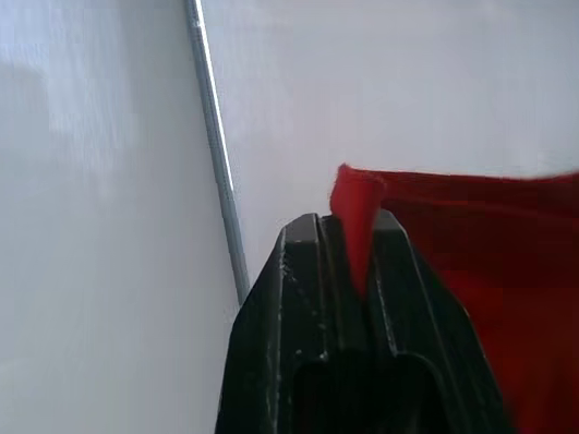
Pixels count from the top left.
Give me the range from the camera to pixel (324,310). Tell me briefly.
In camera coordinates, pixel (324,310) has a depth of 0.063 metres.
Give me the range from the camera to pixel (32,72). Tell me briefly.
In camera coordinates, pixel (32,72) has a depth of 0.444 metres.
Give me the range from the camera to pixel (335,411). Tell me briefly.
In camera coordinates, pixel (335,411) has a depth of 0.062 metres.
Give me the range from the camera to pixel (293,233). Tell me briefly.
In camera coordinates, pixel (293,233) has a depth of 0.076 metres.
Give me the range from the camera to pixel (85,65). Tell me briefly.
In camera coordinates, pixel (85,65) has a depth of 0.477 metres.
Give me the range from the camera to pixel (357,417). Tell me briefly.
In camera coordinates, pixel (357,417) has a depth of 0.063 metres.
